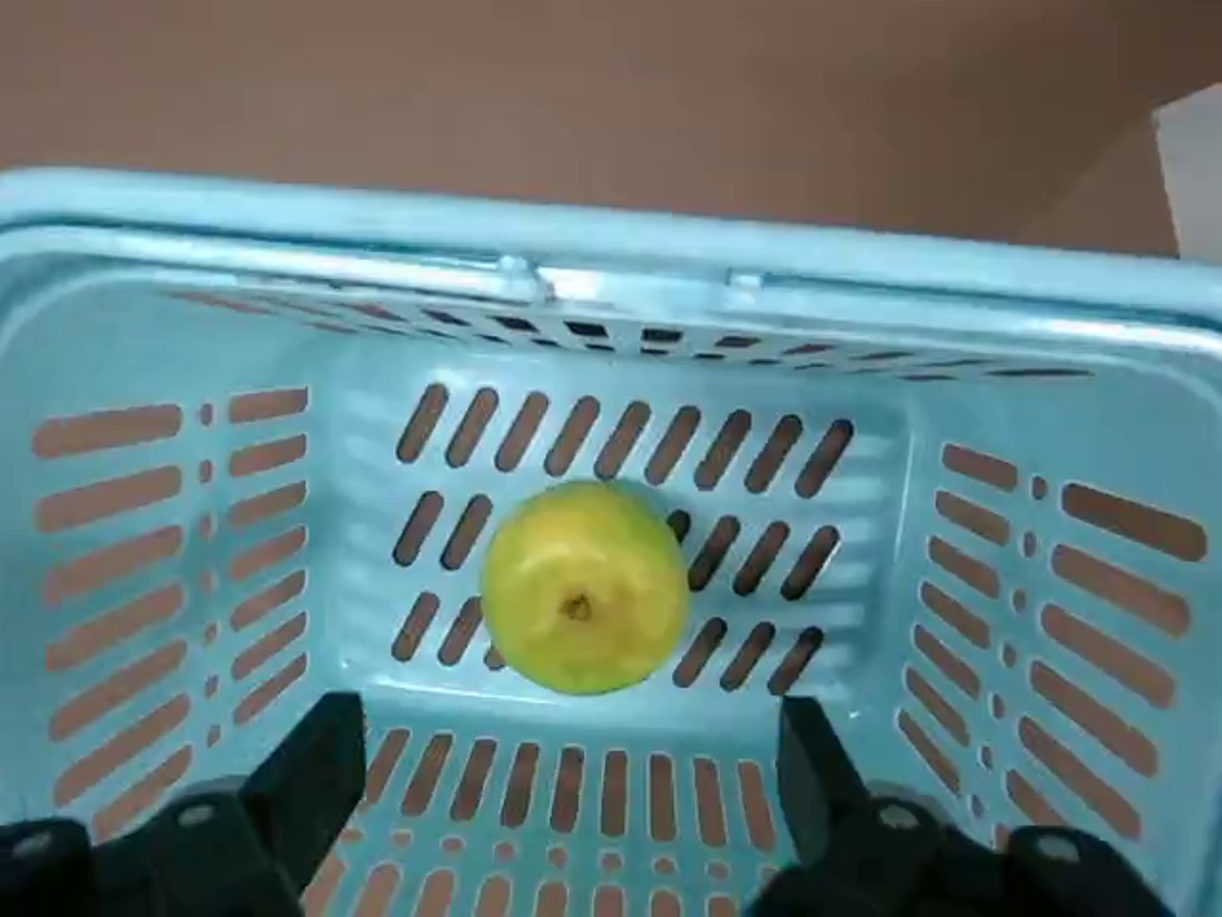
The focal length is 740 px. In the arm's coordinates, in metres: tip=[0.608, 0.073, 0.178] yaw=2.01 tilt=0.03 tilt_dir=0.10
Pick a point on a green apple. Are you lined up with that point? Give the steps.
Green apple: at (581, 585)
Where the gripper would land: (599, 562)
Gap right in the image ≈ -0.007 m
Gap up in the image ≈ -0.008 m
Image right, in the arm's axes = (cos(yaw), sin(yaw)) = (cos(2.01), sin(2.01)) = (-0.425, 0.905)
Image up, in the arm's axes = (-sin(yaw), cos(yaw)) = (-0.905, -0.425)
Move = gap right · image right + gap up · image up = -0.007 · (-0.425, 0.905) + (-0.008) · (-0.905, -0.425) = (0.010, -0.003) m
New position = tip + move = (0.608, 0.073) + (0.010, -0.003) = (0.618, 0.070) m
Length of the move = √(0.010² + (-0.003)²) = 0.010 m
Lined up (within 0.02 m)? 0.010 < 0.02, so yes
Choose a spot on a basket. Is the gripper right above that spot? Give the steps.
Basket: at (1070, 614)
Where the gripper would land: (599, 562)
Gap right in the image ≈ 0.142 m
Gap up in the image ≈ -0.003 m
Image right, in the arm's axes = (cos(yaw), sin(yaw)) = (cos(2.01), sin(2.01)) = (-0.425, 0.905)
Image up, in the arm's axes = (-sin(yaw), cos(yaw)) = (-0.905, -0.425)
Move = gap right · image right + gap up · image up = 0.142 · (-0.425, 0.905) + (-0.003) · (-0.905, -0.425) = (-0.058, 0.130) m
New position = tip + move = (0.608, 0.073) + (-0.058, 0.130) = (0.550, 0.203) m
Length of the move = √((-0.058)² + 0.130²) = 0.142 m
Lined up (within 0.02 m)? 0.142 ≥ 0.02, so no
